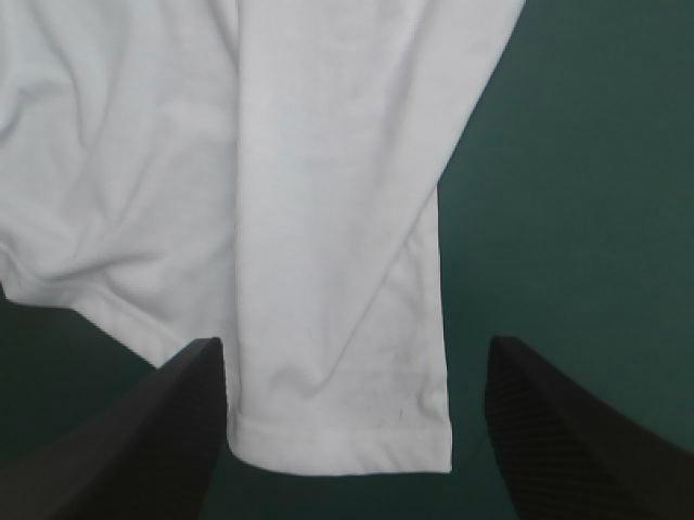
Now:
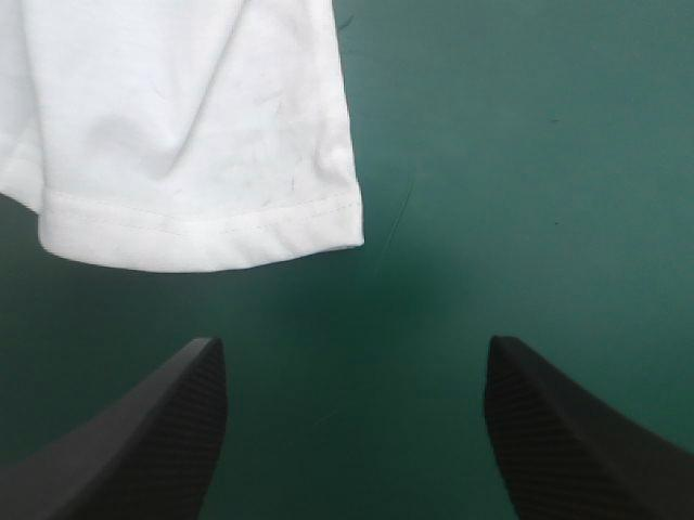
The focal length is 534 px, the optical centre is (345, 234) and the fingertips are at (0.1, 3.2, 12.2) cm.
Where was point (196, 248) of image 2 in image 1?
[329, 456]
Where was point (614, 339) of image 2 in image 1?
out of view
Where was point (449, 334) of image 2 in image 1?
out of view
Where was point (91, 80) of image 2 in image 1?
[274, 338]
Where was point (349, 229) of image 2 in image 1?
[441, 457]
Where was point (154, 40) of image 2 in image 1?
[316, 308]
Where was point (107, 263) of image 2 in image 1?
[273, 469]
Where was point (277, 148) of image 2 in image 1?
[391, 386]
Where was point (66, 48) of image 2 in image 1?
[262, 319]
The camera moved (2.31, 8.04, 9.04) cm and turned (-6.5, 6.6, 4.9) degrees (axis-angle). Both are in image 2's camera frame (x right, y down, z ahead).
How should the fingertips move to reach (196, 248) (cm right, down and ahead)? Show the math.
In image 1: (329, 456)
Lens distortion: small
With the camera's turn undone = (329, 456) rotated by (6.5, -6.6, -4.9) degrees = (285, 392)
Parallax in y = 392 - 248 = 144 px
Pixels from centre = 392 - 234 = 158 px
Depth = (focal length * move down - pixels from centre * move ahead) / parallax = (534 * 8.04 - 158 * 9.04) / 144 = (4293.36 - 1428.32) / 144 = 2865.04 / 144 = 19.9 cm
Right of the camera = (x - centre x) * depth / focal length = (196 - 345) * 19.9 / 534 = -5.6 cm
Down from the camera = (y - centre y) * depth / focal length = (248 - 234) * 19.9 / 534 = 0.5 cm
Offset = (right, down, depth) - fingertips = (-5.6, 0.5, 19.9) - (0.1, 3.2, 12.2) = (-5.7, -2.7, 7.7) cm
Between the fingers? no
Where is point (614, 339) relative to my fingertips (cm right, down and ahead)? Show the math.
In image 1: out of view, so can't triangulate
Depth by eye ~ 21.5 cm
Right of the camera = (x - centre x) * depth / focal length = (614 - 345) * 21.5 / 534 = 10.8 cm
Down from the camera = (y - centre y) * depth / focal length = (339 - 234) * 21.5 / 534 = 4.2 cm
Offset = (right, down, depth) - fingertips = (10.8, 4.2, 21.5) - (0.1, 3.2, 12.2) = (10.7, 1.0, 9.3) cm
Between the fingers? no
